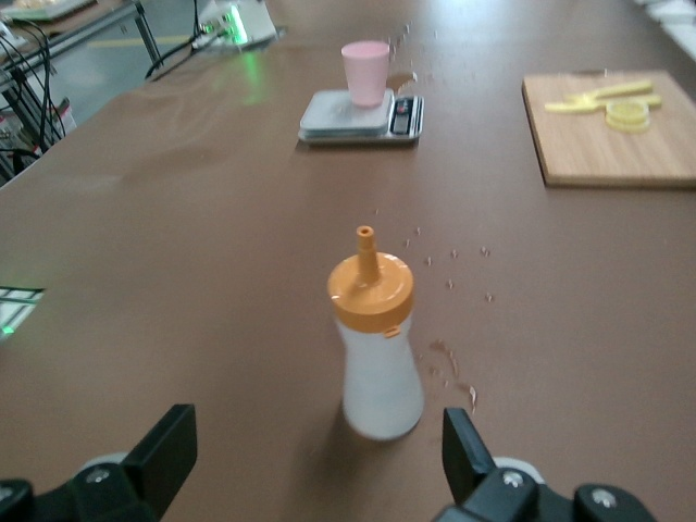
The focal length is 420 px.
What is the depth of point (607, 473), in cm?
31.2
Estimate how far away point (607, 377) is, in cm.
36.6
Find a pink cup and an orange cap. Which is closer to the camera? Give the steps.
Pink cup: at (365, 59), depth ≈ 64.0 cm
Orange cap: at (371, 285), depth ≈ 25.4 cm
Compare the depths: 25.4 < 64.0
Closer to the camera: orange cap
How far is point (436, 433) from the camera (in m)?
0.35
